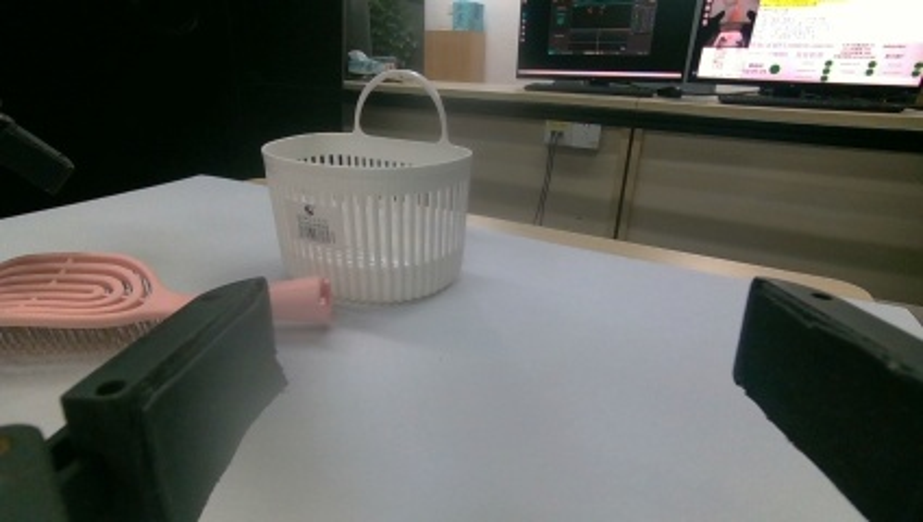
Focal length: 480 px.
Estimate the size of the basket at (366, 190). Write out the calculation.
Actual size: about 14.4 cm
Opposite edges: (272, 209), (469, 171)
Size in the image = sqrt((469 - 272)^2 + (209 - 171)^2) = 201 px
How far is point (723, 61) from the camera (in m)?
1.523
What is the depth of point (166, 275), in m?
0.378
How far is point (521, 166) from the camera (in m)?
1.590
